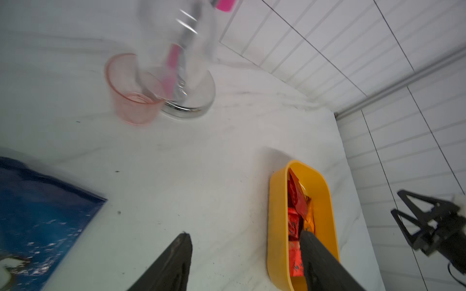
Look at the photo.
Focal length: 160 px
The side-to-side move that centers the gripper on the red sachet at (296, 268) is 4.8 inches to the right.
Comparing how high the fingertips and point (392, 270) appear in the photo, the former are higher.
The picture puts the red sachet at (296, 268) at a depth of 12.8 inches.
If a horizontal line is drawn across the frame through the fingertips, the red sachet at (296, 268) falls below it.
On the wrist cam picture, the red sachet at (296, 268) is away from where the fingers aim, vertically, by 10.4 inches down.
